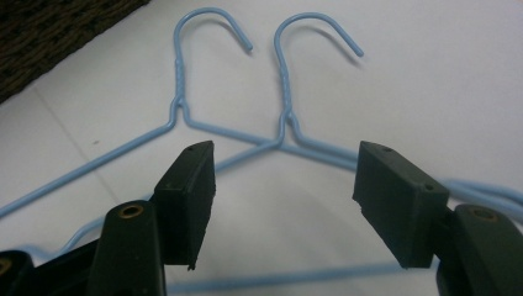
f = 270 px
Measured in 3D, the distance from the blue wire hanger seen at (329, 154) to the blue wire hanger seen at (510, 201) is 0.10m.
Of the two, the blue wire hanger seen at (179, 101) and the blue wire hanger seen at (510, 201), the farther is the blue wire hanger seen at (179, 101).
